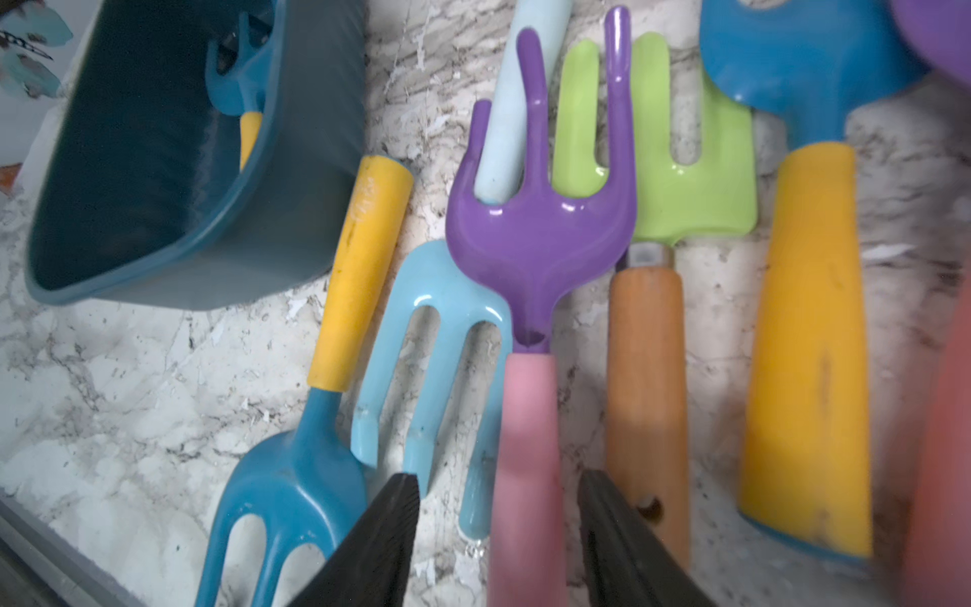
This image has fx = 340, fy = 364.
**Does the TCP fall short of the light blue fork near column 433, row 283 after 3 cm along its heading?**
yes

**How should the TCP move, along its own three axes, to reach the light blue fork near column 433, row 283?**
left: 0.023 m, up: 0.032 m and forward: 0.065 m

